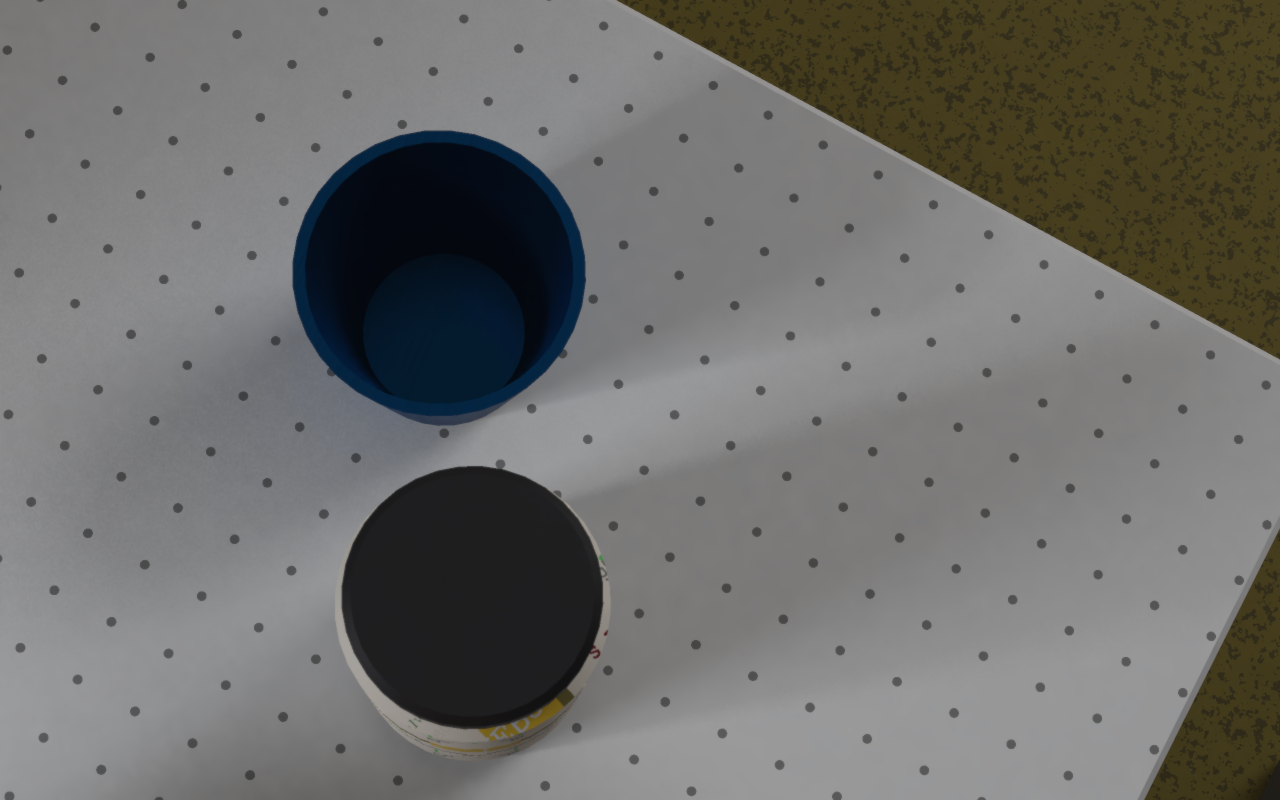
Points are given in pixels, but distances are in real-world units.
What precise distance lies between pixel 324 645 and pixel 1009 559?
18.3 cm

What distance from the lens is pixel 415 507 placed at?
0.565 metres

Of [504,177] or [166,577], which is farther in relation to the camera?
[166,577]

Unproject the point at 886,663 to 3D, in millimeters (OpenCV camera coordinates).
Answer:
(65, 70, 704)

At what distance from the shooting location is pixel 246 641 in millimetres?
696

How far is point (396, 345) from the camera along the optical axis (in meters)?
0.707

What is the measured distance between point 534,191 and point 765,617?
0.447 feet

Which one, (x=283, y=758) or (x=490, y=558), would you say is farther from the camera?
(x=283, y=758)

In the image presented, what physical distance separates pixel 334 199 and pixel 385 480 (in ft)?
0.311

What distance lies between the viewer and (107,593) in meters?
0.696

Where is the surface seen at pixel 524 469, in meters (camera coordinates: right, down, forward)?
(-0.031, 0.018, 0.708)

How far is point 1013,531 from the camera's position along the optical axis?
712 mm

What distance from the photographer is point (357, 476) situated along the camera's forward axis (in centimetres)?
70.5

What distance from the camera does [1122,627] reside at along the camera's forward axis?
71.0cm

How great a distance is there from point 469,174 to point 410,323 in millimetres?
64

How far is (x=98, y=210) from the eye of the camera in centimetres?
71.3
